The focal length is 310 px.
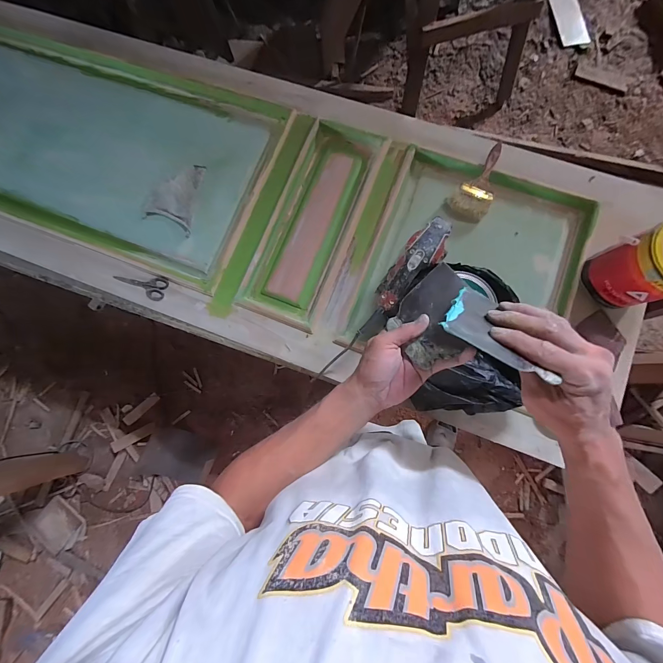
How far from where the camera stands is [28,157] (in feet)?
3.19

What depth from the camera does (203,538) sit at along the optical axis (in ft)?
1.00

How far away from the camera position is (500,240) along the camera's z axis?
82.9 centimetres

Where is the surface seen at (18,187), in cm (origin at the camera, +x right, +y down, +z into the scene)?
(-92.8, -42.4, 92.4)

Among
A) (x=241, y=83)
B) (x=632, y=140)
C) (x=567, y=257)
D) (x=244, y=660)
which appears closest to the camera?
(x=244, y=660)

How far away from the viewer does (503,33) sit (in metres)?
1.68

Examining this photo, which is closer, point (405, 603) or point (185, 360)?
point (405, 603)

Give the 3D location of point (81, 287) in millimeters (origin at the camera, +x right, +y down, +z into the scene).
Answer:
(-695, -120, 862)

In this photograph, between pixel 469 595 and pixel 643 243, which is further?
pixel 643 243

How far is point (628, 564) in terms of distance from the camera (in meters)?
0.30

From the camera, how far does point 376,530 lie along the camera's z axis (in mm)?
253

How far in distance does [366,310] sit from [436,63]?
69.37 inches

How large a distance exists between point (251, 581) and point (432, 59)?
2331mm

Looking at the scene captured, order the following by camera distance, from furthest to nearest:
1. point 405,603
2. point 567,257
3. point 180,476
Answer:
point 180,476 > point 567,257 > point 405,603

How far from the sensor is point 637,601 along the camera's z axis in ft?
0.98

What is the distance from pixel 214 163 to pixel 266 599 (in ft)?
3.23

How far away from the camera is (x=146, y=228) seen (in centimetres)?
84.6

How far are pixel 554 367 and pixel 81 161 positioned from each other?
129.2 centimetres

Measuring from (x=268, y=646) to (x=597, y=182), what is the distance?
3.721ft

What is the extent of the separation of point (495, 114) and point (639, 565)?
203.8 centimetres

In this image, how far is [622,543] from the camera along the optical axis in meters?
0.31

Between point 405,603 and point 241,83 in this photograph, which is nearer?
point 405,603

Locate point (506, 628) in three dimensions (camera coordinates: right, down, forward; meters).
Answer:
(0.111, 0.189, 0.191)
